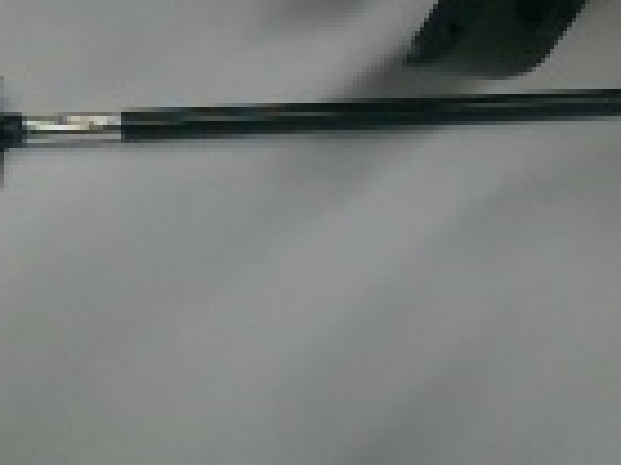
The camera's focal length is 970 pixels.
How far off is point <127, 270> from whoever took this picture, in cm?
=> ~18.9 centimetres
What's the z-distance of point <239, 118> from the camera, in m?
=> ~0.210 metres
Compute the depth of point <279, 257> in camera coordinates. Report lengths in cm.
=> ~19.6 centimetres
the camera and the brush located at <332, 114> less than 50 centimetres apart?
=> Yes
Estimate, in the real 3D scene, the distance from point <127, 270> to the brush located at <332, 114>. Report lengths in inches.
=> ~2.3 inches
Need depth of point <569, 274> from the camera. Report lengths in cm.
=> ~20.2 centimetres
